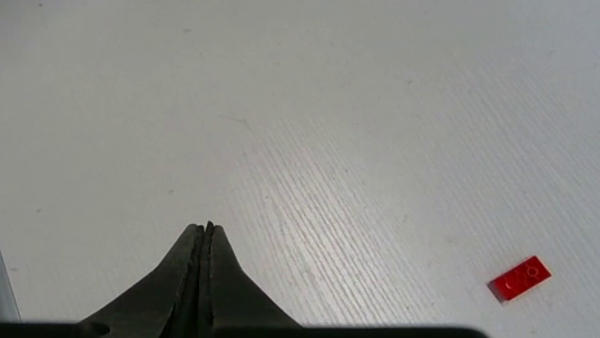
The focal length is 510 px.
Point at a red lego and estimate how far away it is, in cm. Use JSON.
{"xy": [532, 271], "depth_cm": 33.0}
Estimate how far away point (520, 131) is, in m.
0.379
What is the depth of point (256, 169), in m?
0.384
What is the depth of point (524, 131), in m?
0.379
